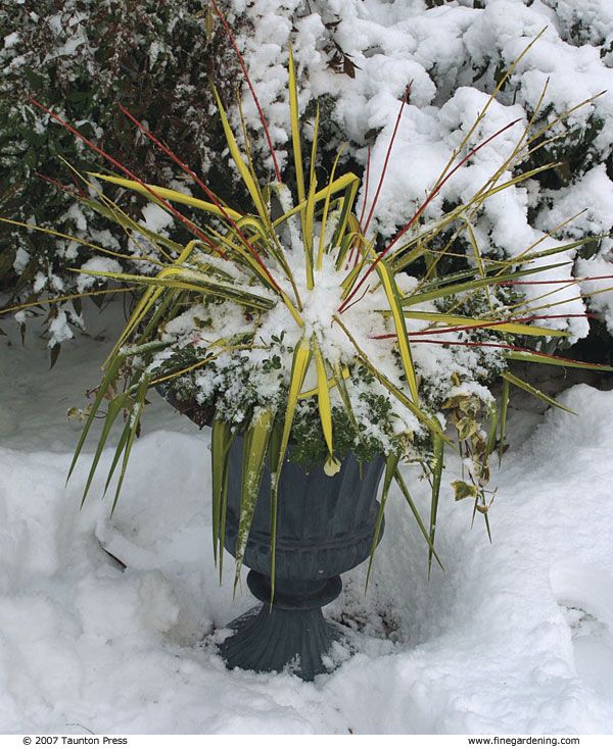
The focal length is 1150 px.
will need to grip the urn foot, how wide is it
A: 0.93m B: 1.72m C: 0.50m D: 0.27m
=> D
How far is the dark gray urn from where the picture was taken?
A: 2.34m B: 5.03m C: 10.80m D: 23.19m
=> A
Which is nearest the camera out of the green leaf at (250, 481) and the urn foot?
A: the green leaf B: the urn foot
=> A
